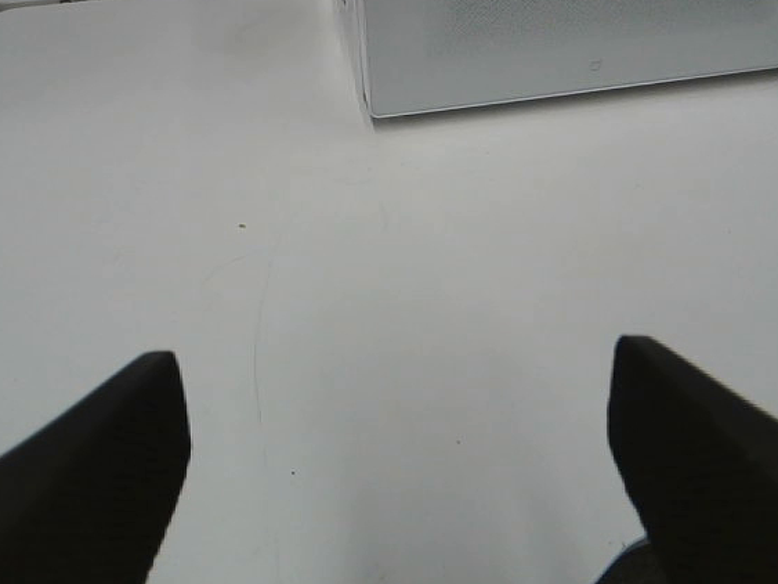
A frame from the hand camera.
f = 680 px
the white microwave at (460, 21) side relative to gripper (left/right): right
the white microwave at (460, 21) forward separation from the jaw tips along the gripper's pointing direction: 15.6in
